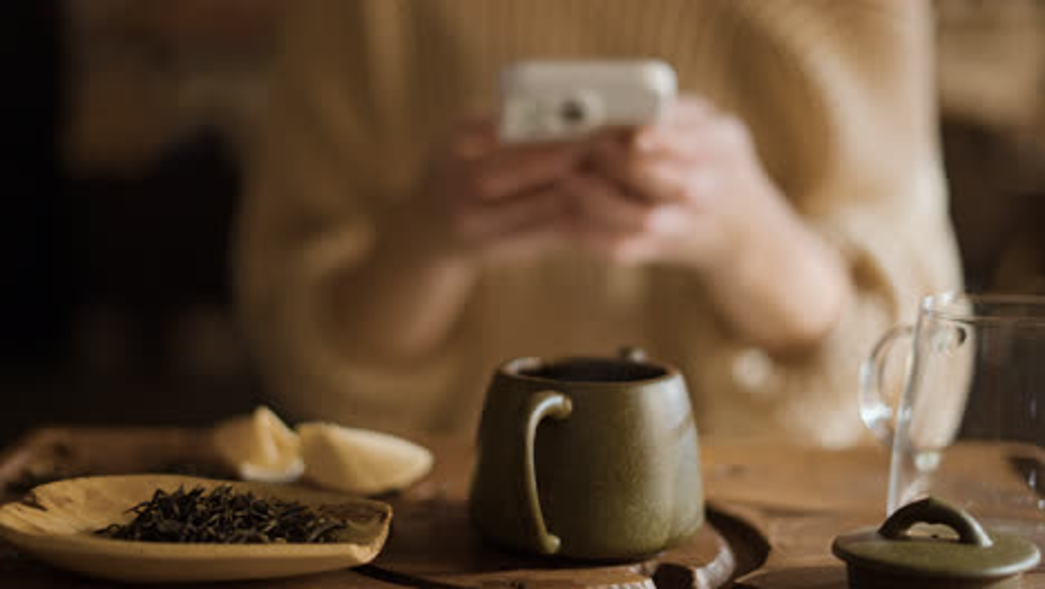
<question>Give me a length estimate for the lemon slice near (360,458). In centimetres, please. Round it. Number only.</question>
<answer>5</answer>
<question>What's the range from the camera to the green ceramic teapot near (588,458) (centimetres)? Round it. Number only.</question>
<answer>67</answer>
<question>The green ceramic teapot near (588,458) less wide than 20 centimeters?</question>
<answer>yes</answer>
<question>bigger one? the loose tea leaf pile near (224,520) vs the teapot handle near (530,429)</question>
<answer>loose tea leaf pile</answer>
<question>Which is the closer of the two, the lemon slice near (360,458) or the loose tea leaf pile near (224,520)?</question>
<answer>loose tea leaf pile</answer>
